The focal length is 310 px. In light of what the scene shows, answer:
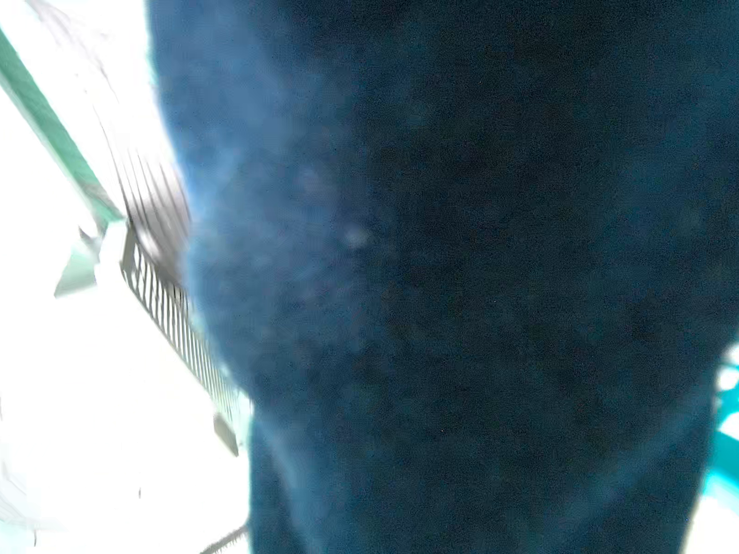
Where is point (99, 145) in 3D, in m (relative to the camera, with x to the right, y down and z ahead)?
(-0.323, -0.148, 0.408)

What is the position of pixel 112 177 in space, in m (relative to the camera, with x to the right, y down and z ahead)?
(-0.318, -0.116, 0.422)

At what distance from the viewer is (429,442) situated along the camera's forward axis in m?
0.053

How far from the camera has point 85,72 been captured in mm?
389

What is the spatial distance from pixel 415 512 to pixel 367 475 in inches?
0.40

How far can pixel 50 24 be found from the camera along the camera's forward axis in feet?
1.230

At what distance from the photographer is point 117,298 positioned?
41.9cm

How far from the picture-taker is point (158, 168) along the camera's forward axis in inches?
17.09

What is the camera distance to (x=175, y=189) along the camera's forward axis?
0.452 metres

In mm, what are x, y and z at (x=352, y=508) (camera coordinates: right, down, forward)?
(-3, 39, 57)

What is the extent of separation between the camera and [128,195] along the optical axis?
0.433m

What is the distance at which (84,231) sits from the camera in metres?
0.427

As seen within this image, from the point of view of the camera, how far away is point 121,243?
41.6cm

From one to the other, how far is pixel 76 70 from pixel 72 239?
0.183 meters

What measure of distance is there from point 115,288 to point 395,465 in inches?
18.61
